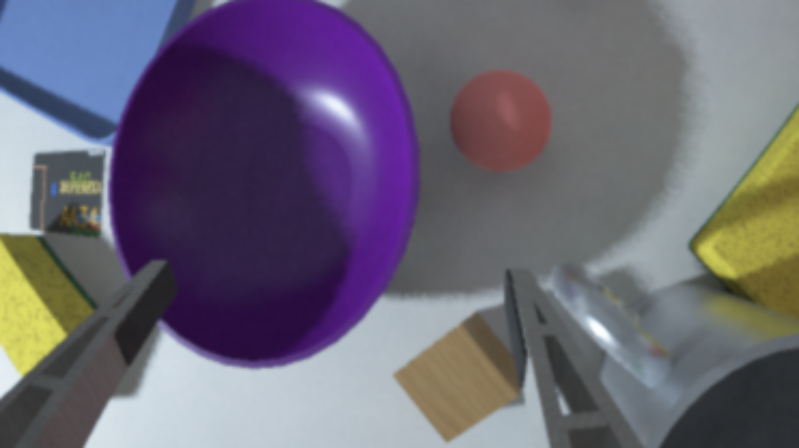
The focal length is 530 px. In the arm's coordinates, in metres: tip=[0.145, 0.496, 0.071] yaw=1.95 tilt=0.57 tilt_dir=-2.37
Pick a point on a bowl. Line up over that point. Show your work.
Bowl: at (265, 177)
Where the gripper would land: (436, 260)
Gap right in the picture ≈ -0.082 m
Gap up in the picture ≈ 0.037 m
Picture right, in the arm's axes = (cos(yaw), sin(yaw)) = (cos(1.95), sin(1.95)) = (-0.370, 0.929)
Picture up, in the arm's axes = (-sin(yaw), cos(yaw)) = (-0.929, -0.370)
Move = gap right × picture right + gap up × picture up = -0.082 × (-0.370, 0.929) + 0.037 × (-0.929, -0.370) = (-0.004, -0.090) m
Target = tip + move = (0.145, 0.496) + (-0.004, -0.090) = (0.141, 0.406) m
Distance to move = √((-0.004)² + (-0.090)²) = 0.090 m
Lined up before the move (within 0.02 m)? 0.090 ≥ 0.02, so no
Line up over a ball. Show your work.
Ball: at (500, 121)
Where the gripper would land: (436, 260)
Gap right in the picture ≈ 0.033 m
Gap up in the picture ≈ 0.050 m
Picture right, in the arm's axes = (cos(yaw), sin(yaw)) = (cos(1.95), sin(1.95)) = (-0.370, 0.929)
Picture up, in the arm's axes = (-sin(yaw), cos(yaw)) = (-0.929, -0.370)
Move = gap right × picture right + gap up × picture up = 0.033 × (-0.370, 0.929) + 0.050 × (-0.929, -0.370) = (-0.059, 0.012) m
Target = tip + move = (0.145, 0.496) + (-0.059, 0.012) = (0.086, 0.508) m
Distance to move = √((-0.059)² + 0.012²) = 0.060 m
Lined up before the move (within 0.02 m)? 0.060 ≥ 0.02, so no
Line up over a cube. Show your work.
Cube: at (461, 378)
Where the gripper would land: (436, 260)
Gap right in the picture ≈ 0.018 m
Gap up in the picture ≈ -0.042 m
Picture right, in the arm's axes = (cos(yaw), sin(yaw)) = (cos(1.95), sin(1.95)) = (-0.370, 0.929)
Picture up, in the arm's axes = (-sin(yaw), cos(yaw)) = (-0.929, -0.370)
Move = gap right × picture right + gap up × picture up = 0.018 × (-0.370, 0.929) + (-0.042) × (-0.929, -0.370) = (0.032, 0.032) m
Target = tip + move = (0.145, 0.496) + (0.032, 0.032) = (0.177, 0.528) m
Distance to move = √(0.032² + 0.032²) = 0.045 m
Lined up before the move (within 0.02 m)? 0.045 ≥ 0.02, so no
